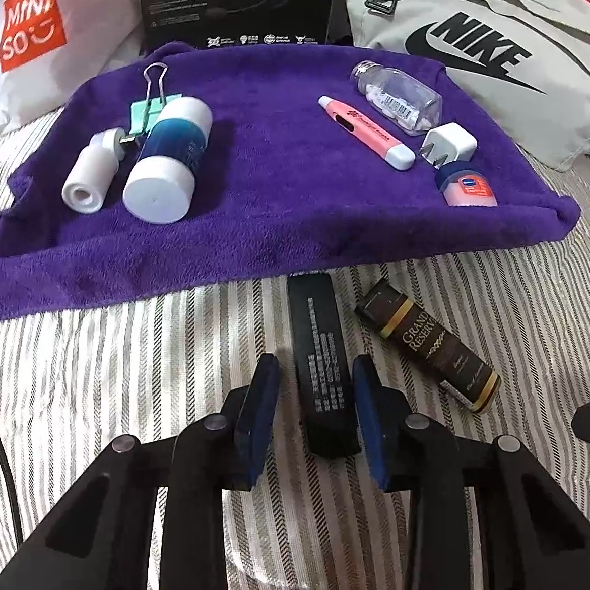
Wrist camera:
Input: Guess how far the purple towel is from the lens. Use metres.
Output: Looks like 0.115 metres.
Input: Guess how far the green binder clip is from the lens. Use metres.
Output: Looks like 0.173 metres.
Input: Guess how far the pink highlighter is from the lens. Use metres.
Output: Looks like 0.186 metres.
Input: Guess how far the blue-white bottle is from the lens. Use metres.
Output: Looks like 0.125 metres.
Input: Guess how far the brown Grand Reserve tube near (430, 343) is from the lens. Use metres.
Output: Looks like 0.127 metres.
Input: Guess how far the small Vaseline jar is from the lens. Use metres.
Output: Looks like 0.162 metres.
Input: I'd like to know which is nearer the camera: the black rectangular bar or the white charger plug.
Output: The black rectangular bar is nearer.
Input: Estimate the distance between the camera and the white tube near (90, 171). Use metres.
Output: Approximately 0.131 metres.
